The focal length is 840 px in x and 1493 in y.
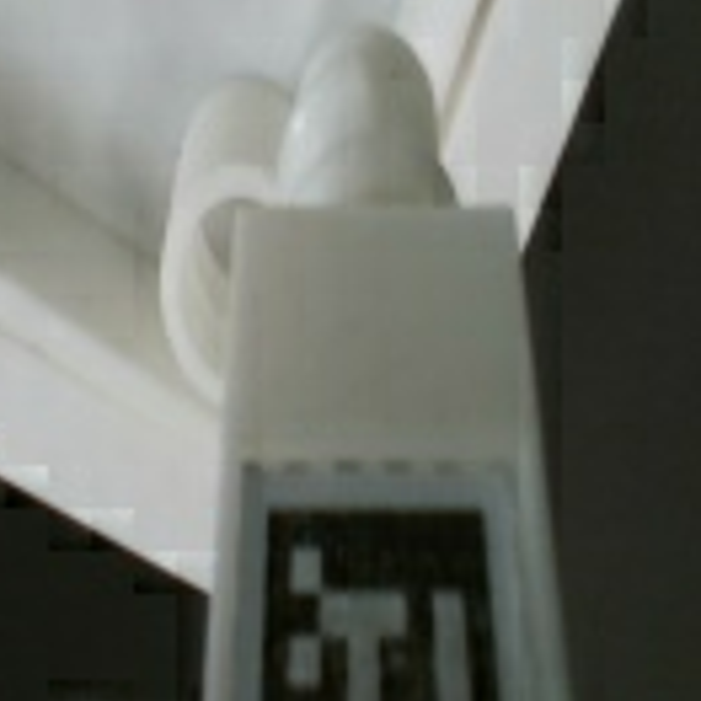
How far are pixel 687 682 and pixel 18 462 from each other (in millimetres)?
189

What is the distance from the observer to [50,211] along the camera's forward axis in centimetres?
18.2

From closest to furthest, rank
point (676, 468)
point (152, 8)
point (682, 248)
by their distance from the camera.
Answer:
1. point (152, 8)
2. point (682, 248)
3. point (676, 468)

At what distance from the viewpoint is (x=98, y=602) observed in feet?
0.748

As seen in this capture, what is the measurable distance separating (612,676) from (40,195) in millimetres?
174

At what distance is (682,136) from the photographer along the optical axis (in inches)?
7.82

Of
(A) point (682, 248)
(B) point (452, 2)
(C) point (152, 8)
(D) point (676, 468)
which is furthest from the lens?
(D) point (676, 468)

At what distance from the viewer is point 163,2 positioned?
6.94 inches

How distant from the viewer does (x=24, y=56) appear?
177mm

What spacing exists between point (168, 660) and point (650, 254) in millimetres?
141

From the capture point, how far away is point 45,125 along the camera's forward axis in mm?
181

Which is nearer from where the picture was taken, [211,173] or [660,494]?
[211,173]

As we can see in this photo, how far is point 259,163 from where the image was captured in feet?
0.533

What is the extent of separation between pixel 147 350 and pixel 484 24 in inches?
3.09

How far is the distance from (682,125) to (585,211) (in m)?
0.023

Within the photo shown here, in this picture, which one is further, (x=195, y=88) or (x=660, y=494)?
(x=660, y=494)

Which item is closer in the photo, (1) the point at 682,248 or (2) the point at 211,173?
(2) the point at 211,173

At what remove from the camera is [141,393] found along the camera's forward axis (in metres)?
0.175

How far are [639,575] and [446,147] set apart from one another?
0.112 m

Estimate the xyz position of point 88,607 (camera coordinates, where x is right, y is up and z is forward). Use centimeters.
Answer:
(-7.1, -3.9, 22.8)

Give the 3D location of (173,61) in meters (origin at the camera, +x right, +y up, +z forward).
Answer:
(-0.038, 0.035, 0.180)

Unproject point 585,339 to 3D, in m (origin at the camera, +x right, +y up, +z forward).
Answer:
(0.059, 0.002, 0.214)

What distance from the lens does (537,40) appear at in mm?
158
